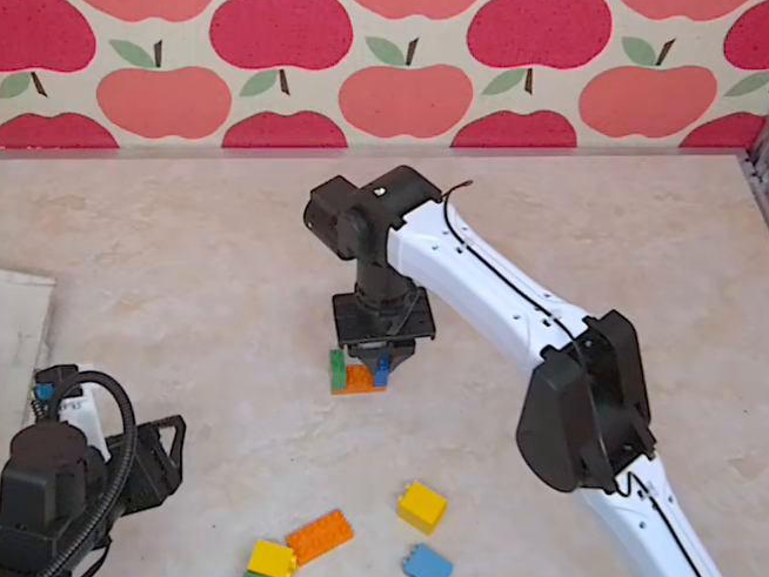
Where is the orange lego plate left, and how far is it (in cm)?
(326, 536), 88.0 cm
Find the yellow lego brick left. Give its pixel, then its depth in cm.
(276, 561), 84.4 cm
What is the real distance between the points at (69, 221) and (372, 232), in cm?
56.4
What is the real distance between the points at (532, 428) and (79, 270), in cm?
65.6
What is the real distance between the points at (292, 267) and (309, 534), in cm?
35.1
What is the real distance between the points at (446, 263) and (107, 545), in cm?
37.5
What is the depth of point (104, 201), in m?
1.194
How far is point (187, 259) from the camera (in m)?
1.132
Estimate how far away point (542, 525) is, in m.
0.892
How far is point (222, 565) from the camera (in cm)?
87.0
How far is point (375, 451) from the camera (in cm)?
94.8
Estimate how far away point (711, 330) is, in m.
1.052
